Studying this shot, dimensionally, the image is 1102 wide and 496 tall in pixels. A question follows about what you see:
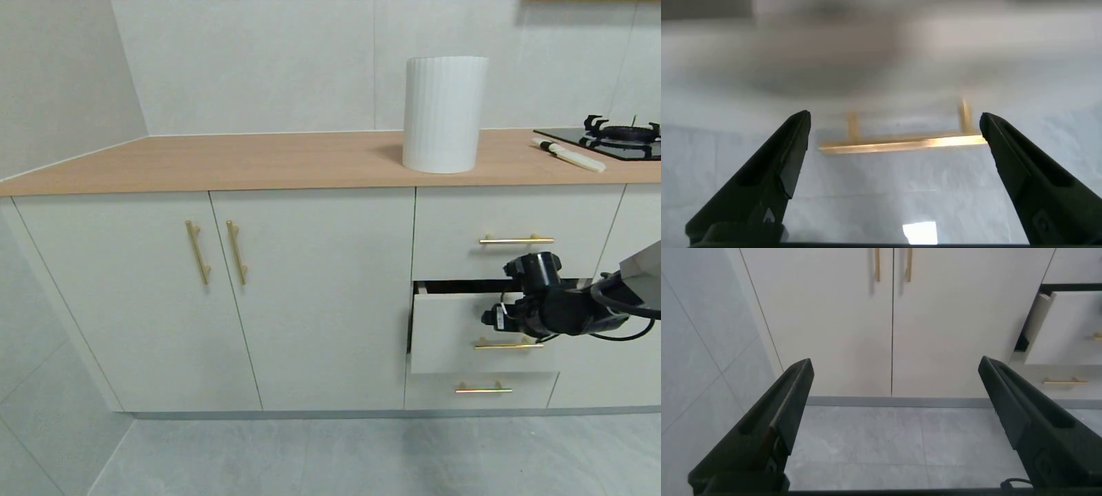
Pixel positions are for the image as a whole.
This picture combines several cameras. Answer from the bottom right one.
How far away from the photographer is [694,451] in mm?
503

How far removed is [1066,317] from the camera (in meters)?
0.673

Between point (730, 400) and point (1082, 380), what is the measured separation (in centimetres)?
119.5

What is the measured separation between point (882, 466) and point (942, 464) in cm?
22.2

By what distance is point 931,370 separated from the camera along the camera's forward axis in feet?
2.715

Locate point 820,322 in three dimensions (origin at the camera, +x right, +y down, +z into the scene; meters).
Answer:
(-0.194, -0.170, 0.723)

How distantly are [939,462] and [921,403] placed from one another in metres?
0.268

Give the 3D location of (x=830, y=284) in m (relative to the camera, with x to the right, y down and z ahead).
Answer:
(-0.145, -0.261, 0.643)

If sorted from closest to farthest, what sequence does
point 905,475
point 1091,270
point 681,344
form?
1. point 681,344
2. point 1091,270
3. point 905,475

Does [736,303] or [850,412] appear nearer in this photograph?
[736,303]

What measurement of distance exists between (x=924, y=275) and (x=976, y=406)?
2.119 ft

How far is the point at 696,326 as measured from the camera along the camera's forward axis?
50.8 centimetres

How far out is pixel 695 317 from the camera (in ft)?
1.651

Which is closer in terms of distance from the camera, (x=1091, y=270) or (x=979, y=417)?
(x=1091, y=270)

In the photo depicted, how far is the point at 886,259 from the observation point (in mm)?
591

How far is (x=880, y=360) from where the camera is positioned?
0.808 m

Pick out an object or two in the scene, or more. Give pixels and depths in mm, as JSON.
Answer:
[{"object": "cabinet doors", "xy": [892, 317], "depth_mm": 698}]

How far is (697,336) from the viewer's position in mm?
510
